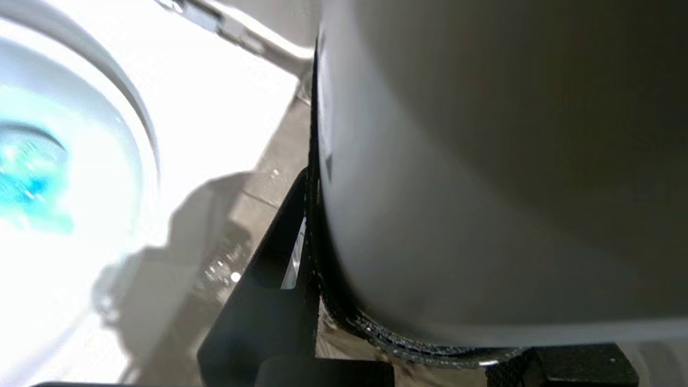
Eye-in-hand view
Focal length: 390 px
Is it the surface at (95, 366) or the surface at (21, 163) that's farther from the camera?

The surface at (21, 163).

Tell me how far it is between the surface at (214, 230) and the surface at (74, 154).

Roughly 21.5 cm.

Say the depth of the surface at (214, 230).

Roughly 35.8 cm.

If you stretched a string from the surface at (102, 372) straight to the surface at (95, 366), how long would it be?

Roughly 0.7 cm.

Give the depth of the surface at (87, 363) relative to the camera.

Roughly 30.3 cm.

Would the surface at (102, 372) be more than 50 cm from the camera in this shot?

No.

Is it the case that the surface at (239, 182) is closer to the camera than the surface at (74, 154)?

Yes.

